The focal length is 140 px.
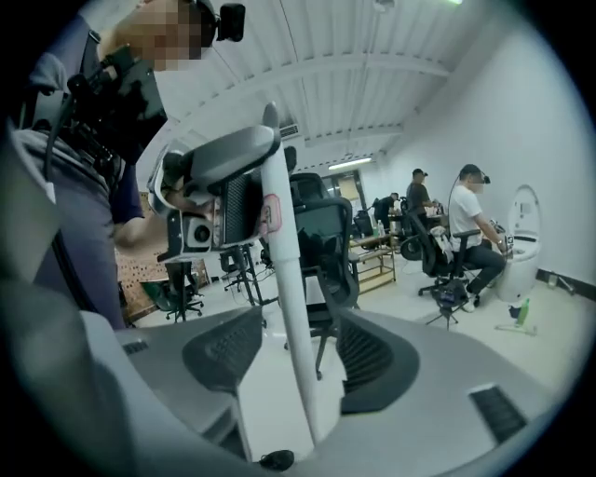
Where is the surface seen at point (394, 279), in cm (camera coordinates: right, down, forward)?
(140.0, 62.2, 172.1)

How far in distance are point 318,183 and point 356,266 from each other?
2.128ft

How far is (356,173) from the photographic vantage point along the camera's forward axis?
13.041 ft

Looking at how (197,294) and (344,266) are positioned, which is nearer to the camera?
(344,266)

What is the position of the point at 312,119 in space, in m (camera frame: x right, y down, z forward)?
(0.299, -2.172, 2.159)

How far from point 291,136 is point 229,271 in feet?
9.31

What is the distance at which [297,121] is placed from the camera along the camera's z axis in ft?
7.07

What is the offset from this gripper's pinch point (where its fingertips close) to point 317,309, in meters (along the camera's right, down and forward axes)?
(0.125, 0.365, 0.635)

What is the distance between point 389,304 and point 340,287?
1.03 metres

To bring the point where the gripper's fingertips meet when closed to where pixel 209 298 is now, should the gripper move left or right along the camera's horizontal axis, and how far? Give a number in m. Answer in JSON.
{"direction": "left", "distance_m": 1.754}

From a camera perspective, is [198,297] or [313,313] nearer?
[313,313]

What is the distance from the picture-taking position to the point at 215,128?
1.82 meters

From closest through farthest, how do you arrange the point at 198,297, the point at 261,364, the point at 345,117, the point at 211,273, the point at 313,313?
the point at 313,313 → the point at 261,364 → the point at 345,117 → the point at 198,297 → the point at 211,273

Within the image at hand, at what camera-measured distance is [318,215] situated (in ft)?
2.18

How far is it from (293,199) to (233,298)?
2441mm

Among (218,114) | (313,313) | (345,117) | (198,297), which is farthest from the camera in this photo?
(198,297)

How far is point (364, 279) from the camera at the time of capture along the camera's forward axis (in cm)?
180.3

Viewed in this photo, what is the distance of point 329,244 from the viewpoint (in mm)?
738

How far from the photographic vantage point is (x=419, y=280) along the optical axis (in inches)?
59.04

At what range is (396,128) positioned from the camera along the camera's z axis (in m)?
2.35

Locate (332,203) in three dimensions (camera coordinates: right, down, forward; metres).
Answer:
(0.171, -0.154, 0.634)

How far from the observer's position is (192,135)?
176.5 cm

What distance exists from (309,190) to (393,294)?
162.8 cm

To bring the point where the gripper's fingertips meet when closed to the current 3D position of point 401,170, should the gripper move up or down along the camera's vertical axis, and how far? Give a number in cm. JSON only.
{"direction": "up", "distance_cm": 179.4}

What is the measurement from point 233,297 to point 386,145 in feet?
17.83

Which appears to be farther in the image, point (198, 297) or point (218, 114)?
point (198, 297)

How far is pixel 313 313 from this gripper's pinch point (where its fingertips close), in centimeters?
74.1
